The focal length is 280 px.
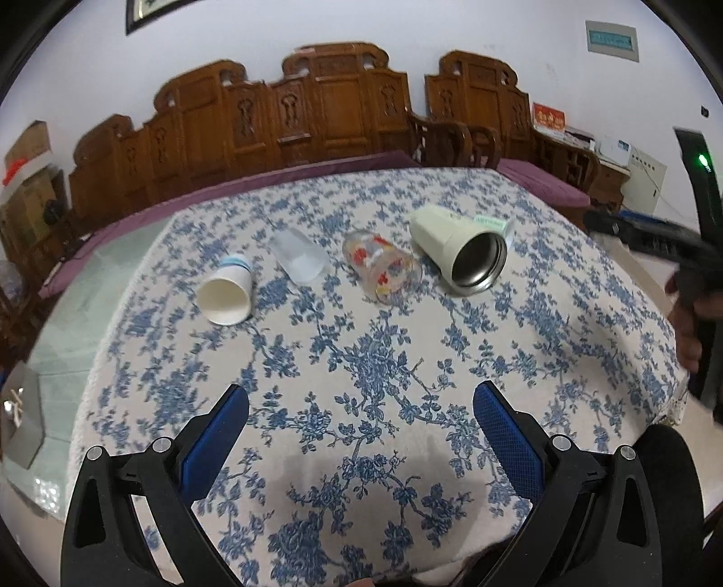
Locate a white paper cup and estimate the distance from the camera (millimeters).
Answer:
[226, 291], 300 millimeters

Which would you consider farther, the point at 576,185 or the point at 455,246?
the point at 576,185

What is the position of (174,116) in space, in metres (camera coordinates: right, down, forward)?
(-0.957, -0.979, 0.923)

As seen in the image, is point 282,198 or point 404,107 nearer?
point 282,198

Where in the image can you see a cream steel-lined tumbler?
(461, 248)

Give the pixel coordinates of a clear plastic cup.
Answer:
[298,262]

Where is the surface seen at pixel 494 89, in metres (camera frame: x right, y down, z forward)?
(0.760, -1.248, 1.082)

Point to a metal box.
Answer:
[20,407]

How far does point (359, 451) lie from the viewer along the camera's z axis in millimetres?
213

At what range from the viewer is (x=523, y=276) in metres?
0.368

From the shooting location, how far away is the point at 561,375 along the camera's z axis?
0.245 meters

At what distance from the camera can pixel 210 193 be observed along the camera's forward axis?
106.3cm

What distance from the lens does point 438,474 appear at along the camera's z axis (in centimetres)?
19.4

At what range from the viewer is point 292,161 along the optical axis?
1193mm

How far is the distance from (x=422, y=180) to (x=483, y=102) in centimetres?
108.8

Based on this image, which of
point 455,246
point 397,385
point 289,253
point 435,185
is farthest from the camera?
point 435,185

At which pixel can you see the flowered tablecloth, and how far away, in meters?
[371,361], 0.281 meters

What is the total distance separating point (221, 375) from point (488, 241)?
14.46 inches

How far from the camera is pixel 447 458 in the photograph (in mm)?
203

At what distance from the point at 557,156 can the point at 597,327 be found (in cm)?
139.2

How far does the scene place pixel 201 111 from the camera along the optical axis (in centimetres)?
95.5

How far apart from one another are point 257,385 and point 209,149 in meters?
1.358
